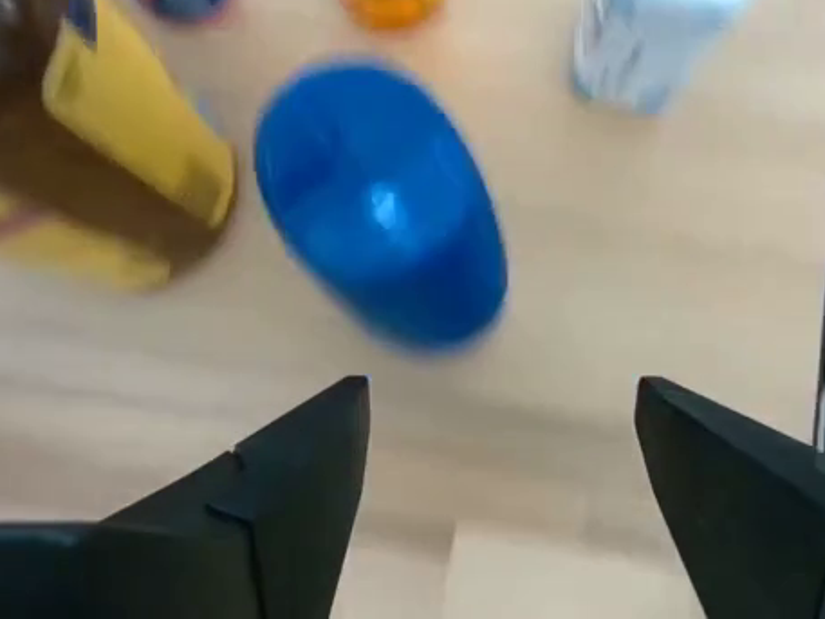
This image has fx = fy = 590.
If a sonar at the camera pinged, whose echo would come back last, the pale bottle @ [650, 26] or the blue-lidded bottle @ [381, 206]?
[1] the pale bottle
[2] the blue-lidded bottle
[1] the pale bottle
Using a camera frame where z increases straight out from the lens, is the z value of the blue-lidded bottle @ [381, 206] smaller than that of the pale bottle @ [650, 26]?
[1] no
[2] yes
[2] yes
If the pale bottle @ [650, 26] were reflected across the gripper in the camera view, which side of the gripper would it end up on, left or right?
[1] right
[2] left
[2] left
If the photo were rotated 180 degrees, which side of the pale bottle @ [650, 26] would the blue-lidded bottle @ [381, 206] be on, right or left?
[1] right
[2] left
[1] right
